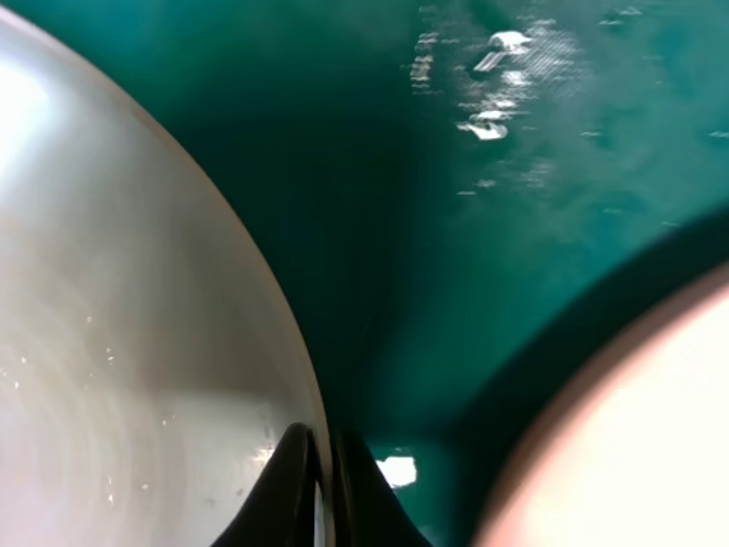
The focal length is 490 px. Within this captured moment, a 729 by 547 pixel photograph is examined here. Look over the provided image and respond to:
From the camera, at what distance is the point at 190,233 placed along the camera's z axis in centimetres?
8.9

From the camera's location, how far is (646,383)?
89 mm

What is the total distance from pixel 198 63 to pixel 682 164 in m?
0.081

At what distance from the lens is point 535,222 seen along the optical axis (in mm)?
87

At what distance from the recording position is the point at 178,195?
8.8 centimetres

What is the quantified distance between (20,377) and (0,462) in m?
0.022

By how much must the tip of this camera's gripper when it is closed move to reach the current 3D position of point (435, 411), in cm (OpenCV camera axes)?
(2.2, -0.8, 0.4)

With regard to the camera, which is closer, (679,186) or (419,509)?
(679,186)

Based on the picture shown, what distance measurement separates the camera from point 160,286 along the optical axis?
0.092 metres

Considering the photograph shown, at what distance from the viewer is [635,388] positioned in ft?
0.293

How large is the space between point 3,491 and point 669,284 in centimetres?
14.2

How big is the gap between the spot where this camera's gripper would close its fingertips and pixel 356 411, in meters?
0.010

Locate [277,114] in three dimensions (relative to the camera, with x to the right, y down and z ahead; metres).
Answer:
(-0.015, -0.027, 0.083)

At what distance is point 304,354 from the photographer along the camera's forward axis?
0.310 ft

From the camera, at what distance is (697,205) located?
0.085 meters

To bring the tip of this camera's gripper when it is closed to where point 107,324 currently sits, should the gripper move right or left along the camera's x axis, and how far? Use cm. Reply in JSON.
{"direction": "left", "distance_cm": 4.3}

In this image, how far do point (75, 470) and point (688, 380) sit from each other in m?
0.121

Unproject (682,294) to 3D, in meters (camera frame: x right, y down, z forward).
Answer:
(0.054, 0.004, 0.089)

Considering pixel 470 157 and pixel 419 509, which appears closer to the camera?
pixel 470 157

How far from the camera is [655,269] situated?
0.089m

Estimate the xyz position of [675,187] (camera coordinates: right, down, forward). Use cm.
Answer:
(5.0, -1.4, 8.4)

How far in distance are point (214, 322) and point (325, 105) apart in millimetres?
45

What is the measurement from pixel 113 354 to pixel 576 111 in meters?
0.096
